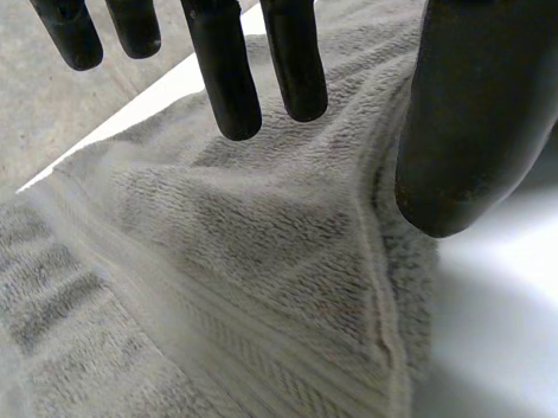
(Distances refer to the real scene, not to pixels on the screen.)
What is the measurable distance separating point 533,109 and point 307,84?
0.097 metres

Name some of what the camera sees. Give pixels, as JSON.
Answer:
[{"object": "cloth", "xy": [209, 258]}]

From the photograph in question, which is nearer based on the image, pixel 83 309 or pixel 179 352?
pixel 179 352

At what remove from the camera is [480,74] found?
0.213ft

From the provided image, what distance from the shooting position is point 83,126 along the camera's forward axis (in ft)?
2.137

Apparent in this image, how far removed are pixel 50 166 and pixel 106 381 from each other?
53.0 centimetres

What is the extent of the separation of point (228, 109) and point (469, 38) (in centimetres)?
10.0

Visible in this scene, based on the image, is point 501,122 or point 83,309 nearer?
point 501,122

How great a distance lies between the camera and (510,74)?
63 mm

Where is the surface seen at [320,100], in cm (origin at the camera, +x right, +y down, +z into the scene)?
(1.4, -3.8, 16.1)

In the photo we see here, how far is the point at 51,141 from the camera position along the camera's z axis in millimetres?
632

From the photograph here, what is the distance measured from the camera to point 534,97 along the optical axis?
6.5cm

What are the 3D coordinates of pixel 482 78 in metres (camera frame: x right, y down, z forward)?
(0.029, -0.019, 0.065)

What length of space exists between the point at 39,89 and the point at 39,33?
0.237 feet

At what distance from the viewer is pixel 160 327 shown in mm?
195

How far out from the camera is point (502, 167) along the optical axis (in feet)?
0.247

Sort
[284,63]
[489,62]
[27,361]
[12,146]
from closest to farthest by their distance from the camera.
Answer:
[489,62]
[284,63]
[27,361]
[12,146]

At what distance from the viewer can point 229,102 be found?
0.151m
